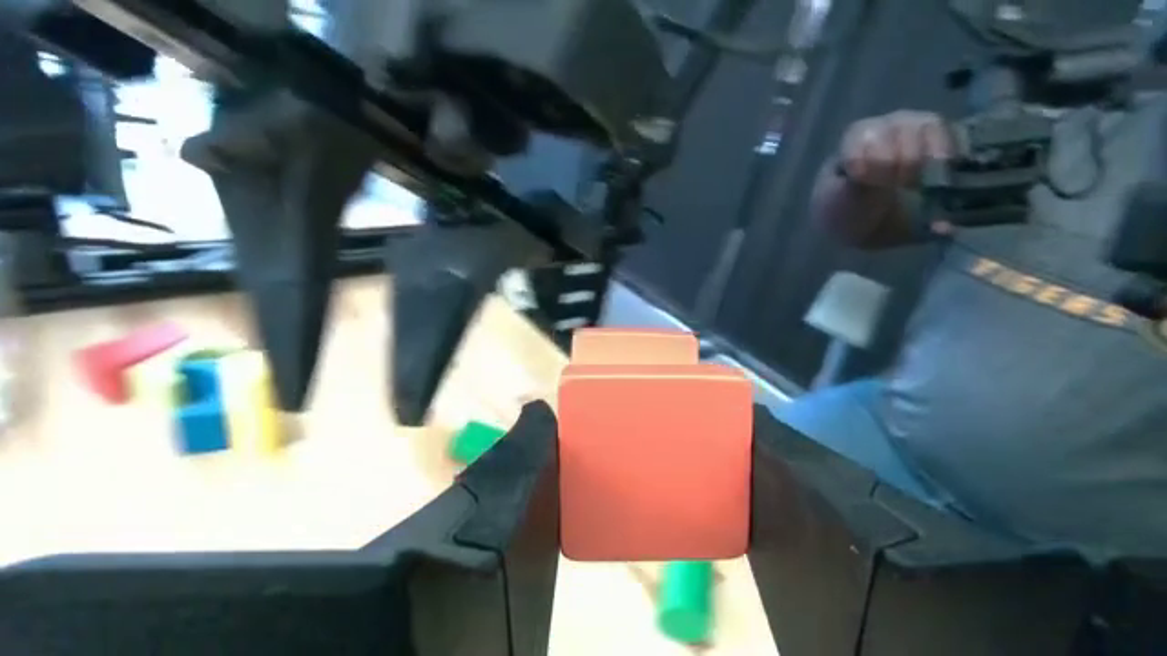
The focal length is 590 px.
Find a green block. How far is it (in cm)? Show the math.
Location: (686, 576)
Edge pixels: (659, 603), (712, 603)
Apparent span = 712 - 659 = 53 px
Actual span: about 2.9 cm
Depth = focal length * actual span / apparent span = 590 * 2.9 / 53 = 32.3 cm
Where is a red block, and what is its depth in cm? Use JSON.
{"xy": [103, 361], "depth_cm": 37.1}
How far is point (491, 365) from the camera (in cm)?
51.1
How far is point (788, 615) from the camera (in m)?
0.080
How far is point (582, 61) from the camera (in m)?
0.160
